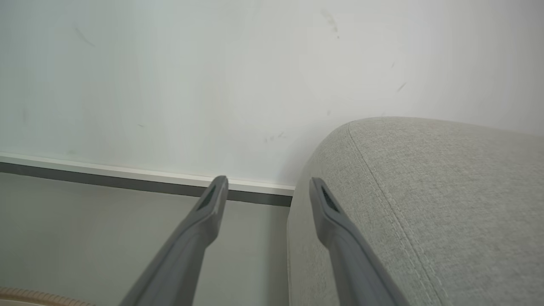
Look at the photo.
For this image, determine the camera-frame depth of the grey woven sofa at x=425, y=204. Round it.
15 centimeters
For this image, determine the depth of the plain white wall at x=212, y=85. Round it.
39 centimeters
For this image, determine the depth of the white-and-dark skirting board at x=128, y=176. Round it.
52 centimeters
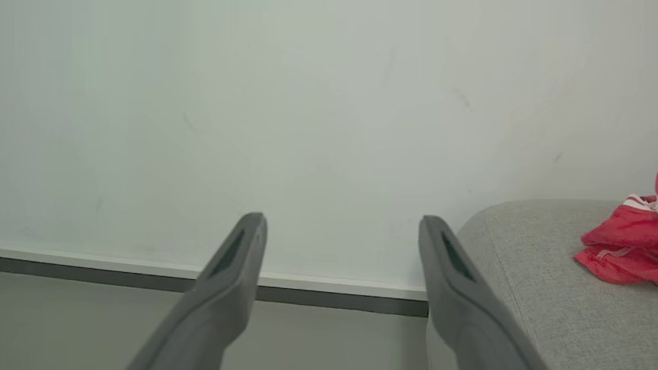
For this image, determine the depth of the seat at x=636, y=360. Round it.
25 centimeters
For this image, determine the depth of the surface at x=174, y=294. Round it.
80 centimeters
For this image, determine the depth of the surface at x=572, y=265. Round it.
35 centimeters
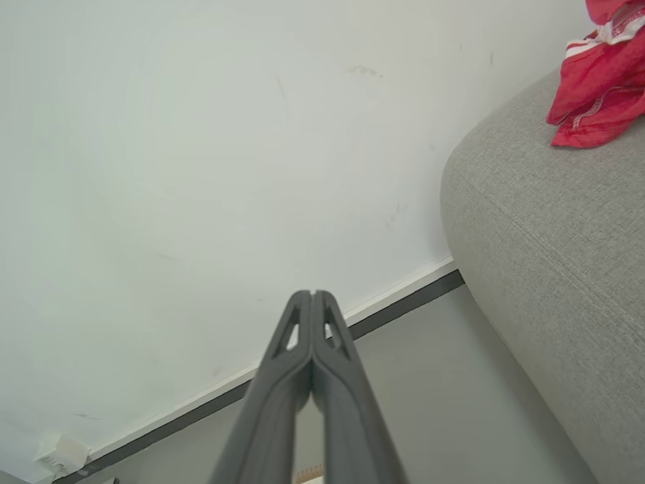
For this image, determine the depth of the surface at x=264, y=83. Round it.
52 centimeters
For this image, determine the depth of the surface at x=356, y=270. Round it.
68 centimeters
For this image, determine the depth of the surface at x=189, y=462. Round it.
76 centimeters
